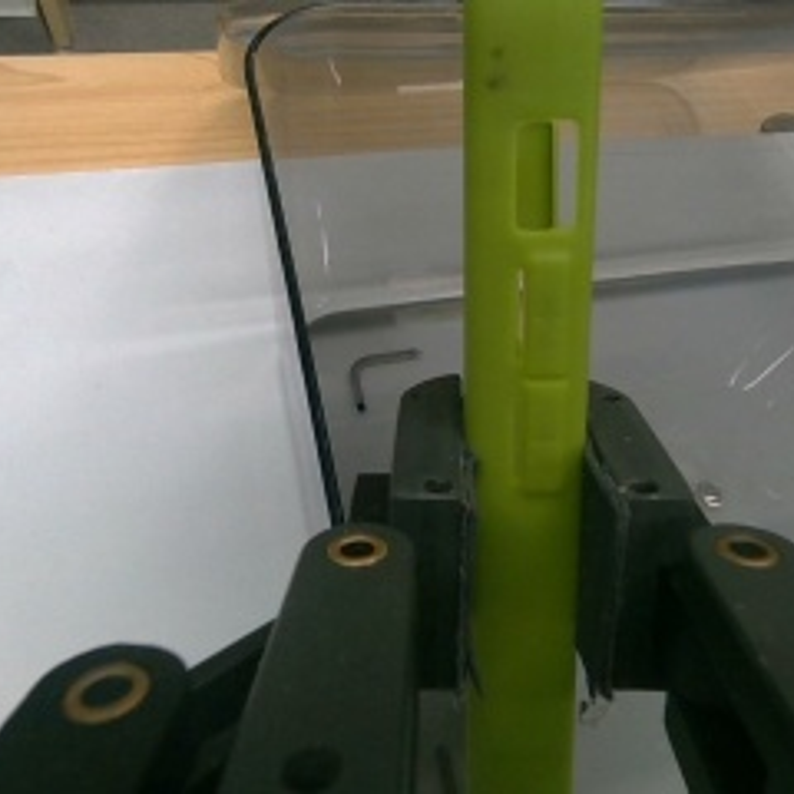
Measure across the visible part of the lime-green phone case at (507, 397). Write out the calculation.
Actual size ≈ 1.5 cm
Endpoints: (464, 397), (587, 397)
Apparent size = 587 − 464 = 123 px
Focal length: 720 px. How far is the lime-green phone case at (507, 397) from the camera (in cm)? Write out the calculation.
Distance = focal length × actual size ÷ apparent size = 720 × 1.5 ÷ 123 = 8.8 cm
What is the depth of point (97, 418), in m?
0.196
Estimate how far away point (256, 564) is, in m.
0.182
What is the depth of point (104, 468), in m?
0.189
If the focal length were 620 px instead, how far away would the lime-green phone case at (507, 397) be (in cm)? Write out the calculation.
Distance = focal length × actual size ÷ apparent size = 620 × 1.5 ÷ 123 = 7.6 cm
